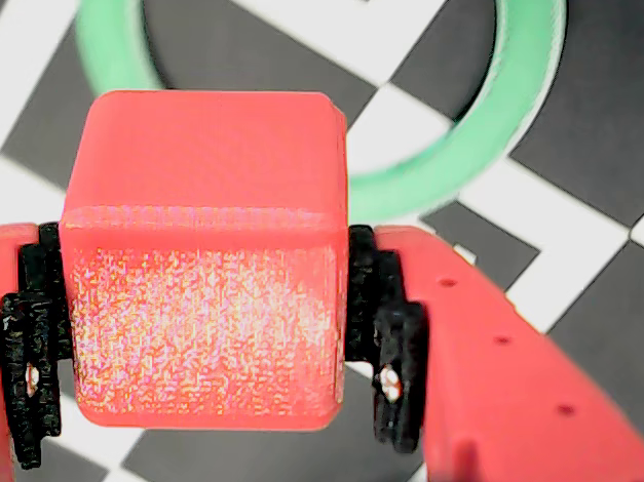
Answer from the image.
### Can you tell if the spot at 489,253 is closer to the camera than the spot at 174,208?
no

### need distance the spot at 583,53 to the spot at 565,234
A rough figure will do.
approx. 72 millimeters

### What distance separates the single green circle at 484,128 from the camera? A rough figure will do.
approx. 258 millimeters

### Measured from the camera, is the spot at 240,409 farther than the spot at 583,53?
no

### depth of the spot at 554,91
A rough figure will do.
approx. 249 millimeters

